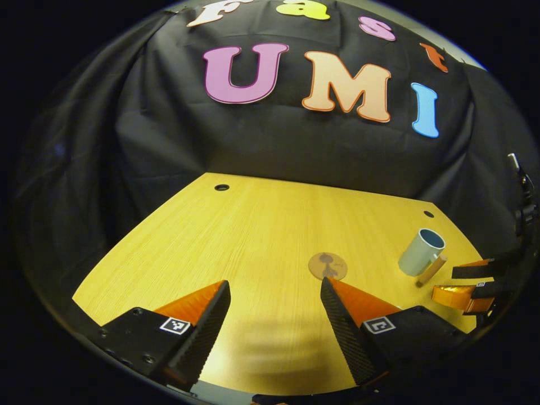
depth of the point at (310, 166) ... 64.4 cm
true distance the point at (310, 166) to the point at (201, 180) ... 41.8 cm
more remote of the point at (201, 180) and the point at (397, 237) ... the point at (201, 180)
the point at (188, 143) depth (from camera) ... 62.9 cm
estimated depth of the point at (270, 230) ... 41.7 cm
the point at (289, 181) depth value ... 69.4 cm
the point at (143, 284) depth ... 23.0 cm
